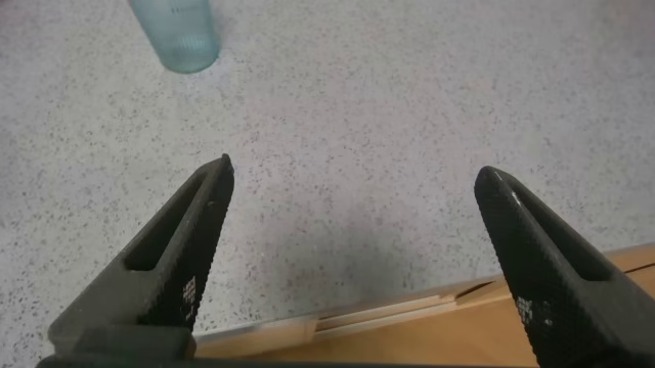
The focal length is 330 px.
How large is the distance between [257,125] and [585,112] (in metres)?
0.402

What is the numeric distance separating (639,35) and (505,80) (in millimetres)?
261

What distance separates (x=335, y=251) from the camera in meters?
0.303

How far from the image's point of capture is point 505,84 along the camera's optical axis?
0.424m

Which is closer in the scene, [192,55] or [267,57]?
[192,55]

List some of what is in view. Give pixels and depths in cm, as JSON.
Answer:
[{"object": "cup", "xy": [176, 33], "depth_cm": 35.1}]

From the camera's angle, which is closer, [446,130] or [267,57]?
[446,130]

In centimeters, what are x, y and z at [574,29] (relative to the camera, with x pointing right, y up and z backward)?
(37.4, 23.8, -49.3)

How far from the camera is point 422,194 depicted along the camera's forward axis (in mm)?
338

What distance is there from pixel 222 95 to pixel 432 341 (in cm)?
33.7

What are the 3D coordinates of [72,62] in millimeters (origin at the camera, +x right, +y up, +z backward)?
(-305, 150, -396)

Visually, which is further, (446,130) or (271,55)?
(271,55)

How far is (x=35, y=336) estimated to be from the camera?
25.5cm

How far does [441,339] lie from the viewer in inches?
11.61

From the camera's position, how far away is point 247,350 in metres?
0.290

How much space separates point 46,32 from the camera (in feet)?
1.372

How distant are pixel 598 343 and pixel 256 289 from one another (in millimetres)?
251

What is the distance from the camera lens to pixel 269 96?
38.8cm
